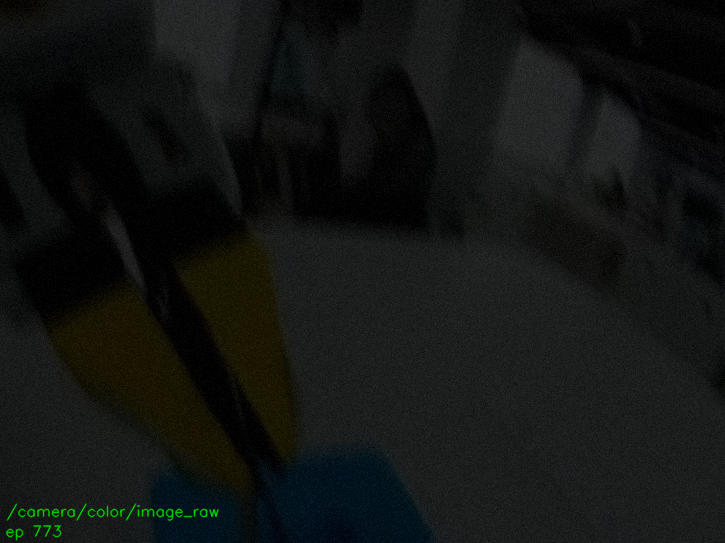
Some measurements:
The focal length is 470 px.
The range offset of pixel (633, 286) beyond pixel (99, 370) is 2.13 metres.
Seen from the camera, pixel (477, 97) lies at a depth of 4.12 metres.
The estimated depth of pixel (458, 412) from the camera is 0.38 metres.
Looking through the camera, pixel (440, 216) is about 2.21 metres away.
